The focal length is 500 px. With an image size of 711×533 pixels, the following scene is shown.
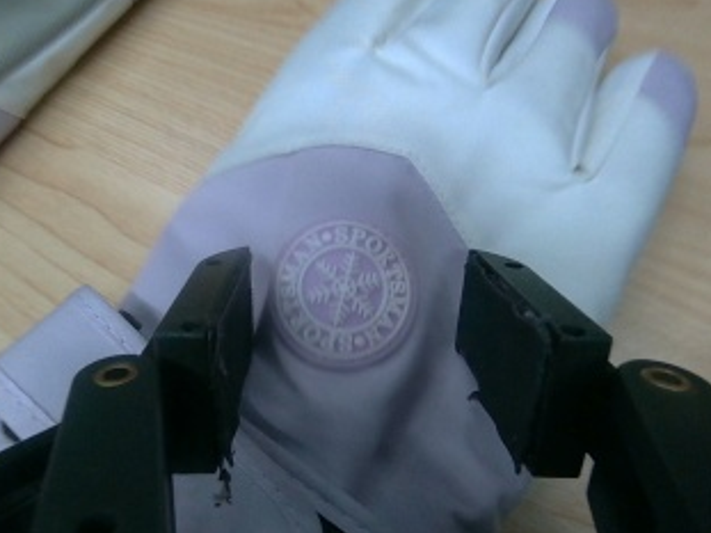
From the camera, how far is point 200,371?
0.227 feet

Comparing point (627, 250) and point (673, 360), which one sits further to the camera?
point (673, 360)

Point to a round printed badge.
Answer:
(346, 293)

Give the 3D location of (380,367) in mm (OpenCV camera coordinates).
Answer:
(4, 19, 93)

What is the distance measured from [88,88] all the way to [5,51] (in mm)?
28

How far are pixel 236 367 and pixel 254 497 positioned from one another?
0.022 metres

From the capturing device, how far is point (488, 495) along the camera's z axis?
0.090 meters

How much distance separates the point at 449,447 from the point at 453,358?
0.017 m

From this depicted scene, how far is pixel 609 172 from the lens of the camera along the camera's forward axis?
0.403ft

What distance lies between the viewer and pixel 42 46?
155 millimetres

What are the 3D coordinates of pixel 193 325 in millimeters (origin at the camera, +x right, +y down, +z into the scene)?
(-24, 9, 71)

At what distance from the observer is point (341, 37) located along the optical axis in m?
0.134

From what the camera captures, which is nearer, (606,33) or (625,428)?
(625,428)

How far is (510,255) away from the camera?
10.3 centimetres

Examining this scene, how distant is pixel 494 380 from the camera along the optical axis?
8.5 centimetres

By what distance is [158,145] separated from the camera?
0.161 m

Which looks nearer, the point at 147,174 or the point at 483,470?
the point at 483,470

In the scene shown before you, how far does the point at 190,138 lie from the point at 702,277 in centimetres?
15.7
